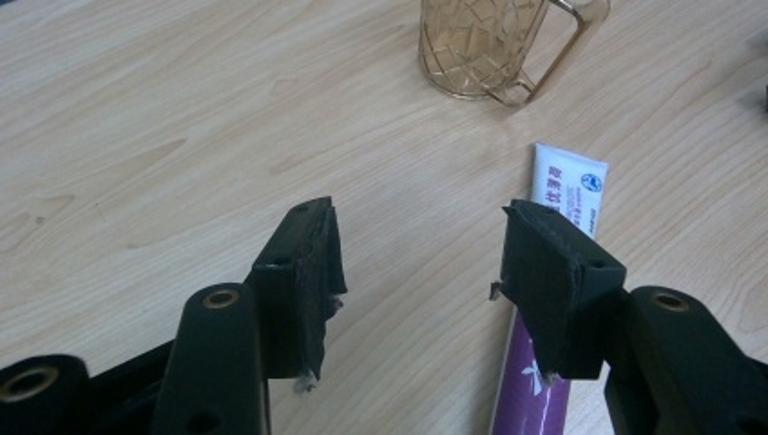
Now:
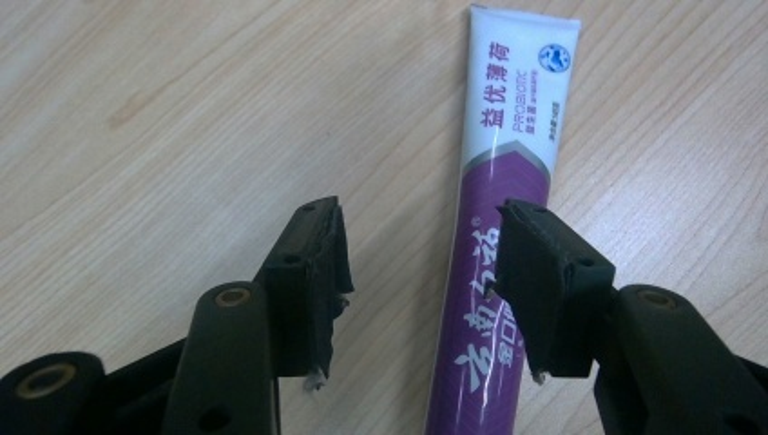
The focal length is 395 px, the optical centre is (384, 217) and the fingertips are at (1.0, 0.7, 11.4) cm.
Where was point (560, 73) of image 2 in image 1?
[595, 192]
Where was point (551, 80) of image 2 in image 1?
[590, 195]
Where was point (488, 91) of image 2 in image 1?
[548, 194]
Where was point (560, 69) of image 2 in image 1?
[595, 190]
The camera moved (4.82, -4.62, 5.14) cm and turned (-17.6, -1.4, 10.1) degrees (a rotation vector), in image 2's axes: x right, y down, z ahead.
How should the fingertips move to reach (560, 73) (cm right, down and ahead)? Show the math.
In image 1: (595, 192)
Lens distortion: small
Corrected for the turn = (595, 192) rotated by (17.6, 1.4, -10.1) degrees = (607, 20)
Parallax in y = 20 - 73 = -53 px
Pixels from centre = 20 - 217 = -197 px
Depth = (focal length * move down - pixels from centre * move ahead) / parallax = (395 * (-4.62) - (-197) * 5.14) / (-53) = (-1824.9 - (-1012.58)) / (-53) = -812.32 / (-53) = 15.3 cm
Right of the camera = (x - centre x) * depth / focal length = (560 - 384) * 15.3 / 395 = 6.8 cm
Down from the camera = (y - centre y) * depth / focal length = (73 - 217) * 15.3 / 395 = -5.6 cm
From the fingertips = (right, down, depth) - fingertips = (6.8, -5.6, 15.3) - (1.0, 0.7, 11.4) = (5.8, -6.3, 3.9) cm
If I closed now, would that point be between the fingertips? no
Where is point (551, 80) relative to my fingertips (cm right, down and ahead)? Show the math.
In image 1: (590, 195)
Lens distortion: small
Corrected for the turn = (590, 195) rotated by (17.6, 1.4, -10.1) degrees = (601, 25)
Parallax in y = 25 - 80 = -55 px
Pixels from centre = 25 - 217 = -192 px
Depth = (focal length * move down - pixels from centre * move ahead) / parallax = (395 * (-4.62) - (-192) * 5.14) / (-55) = (-1824.9 - (-986.88)) / (-55) = -838.02 / (-55) = 15.2 cm
Right of the camera = (x - centre x) * depth / focal length = (551 - 384) * 15.2 / 395 = 6.4 cm
Down from the camera = (y - centre y) * depth / focal length = (80 - 217) * 15.2 / 395 = -5.3 cm
From the fingertips = (right, down, depth) - fingertips = (6.4, -5.3, 15.2) - (1.0, 0.7, 11.4) = (5.4, -6.0, 3.8) cm
If I closed now, would that point be between the fingertips? no
